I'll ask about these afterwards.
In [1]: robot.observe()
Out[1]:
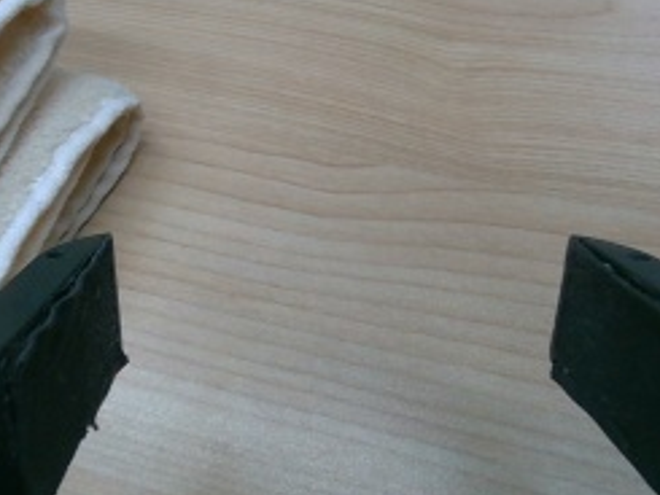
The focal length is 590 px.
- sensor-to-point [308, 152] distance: 176 millimeters
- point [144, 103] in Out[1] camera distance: 189 millimeters
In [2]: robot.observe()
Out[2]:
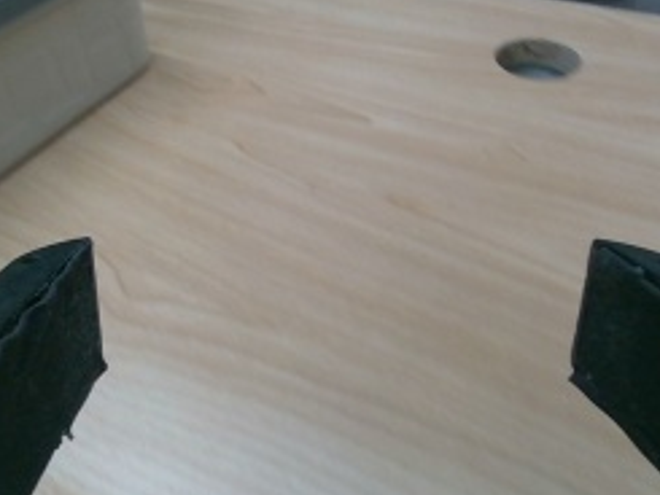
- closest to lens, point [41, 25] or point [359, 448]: point [359, 448]
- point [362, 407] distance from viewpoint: 207 millimeters
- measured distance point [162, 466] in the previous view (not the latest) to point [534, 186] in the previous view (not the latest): 120 millimeters
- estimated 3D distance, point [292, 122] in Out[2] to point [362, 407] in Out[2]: 176 millimeters
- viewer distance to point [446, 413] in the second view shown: 205 millimeters
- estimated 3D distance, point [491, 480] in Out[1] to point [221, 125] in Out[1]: 124 millimeters
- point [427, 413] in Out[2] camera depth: 205 millimeters
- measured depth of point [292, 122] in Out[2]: 325 millimeters
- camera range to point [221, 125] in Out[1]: 183 millimeters
